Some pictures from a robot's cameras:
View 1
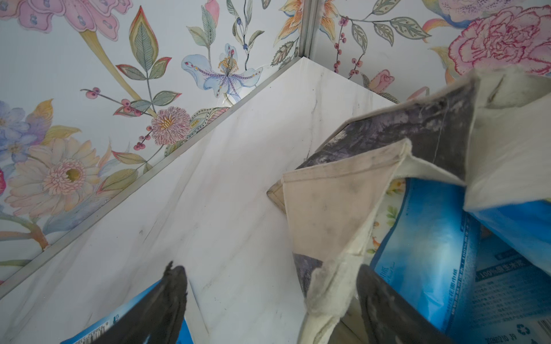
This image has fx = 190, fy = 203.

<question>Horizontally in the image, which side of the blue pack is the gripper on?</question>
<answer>Left</answer>
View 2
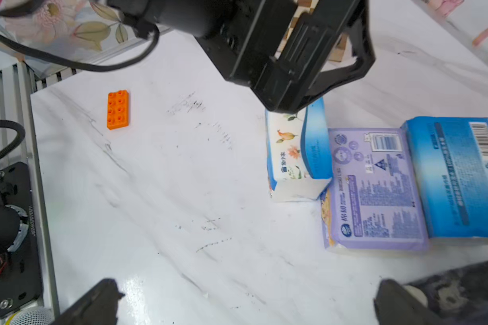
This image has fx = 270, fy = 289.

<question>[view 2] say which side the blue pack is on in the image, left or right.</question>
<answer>Right</answer>
